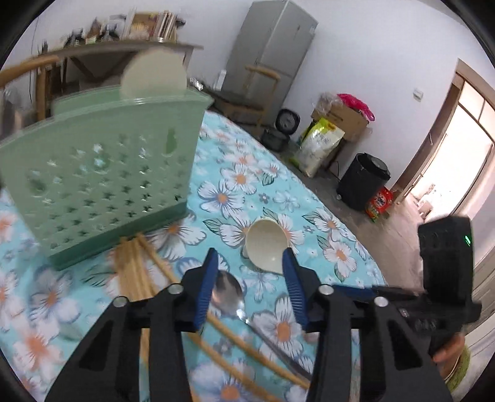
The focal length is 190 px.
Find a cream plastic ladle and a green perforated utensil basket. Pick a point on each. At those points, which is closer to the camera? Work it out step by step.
Cream plastic ladle: pixel (266, 247), depth ≈ 21.4 cm
Green perforated utensil basket: pixel (101, 182), depth ≈ 11.3 cm
Depths: 11.3 < 21.4
Closer to the camera: green perforated utensil basket
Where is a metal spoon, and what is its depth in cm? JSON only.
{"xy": [227, 294], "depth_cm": 16.8}
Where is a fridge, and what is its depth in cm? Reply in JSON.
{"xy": [272, 46], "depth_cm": 140.5}
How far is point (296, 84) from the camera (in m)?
1.953
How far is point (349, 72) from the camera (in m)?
1.428
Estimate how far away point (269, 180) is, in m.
0.325
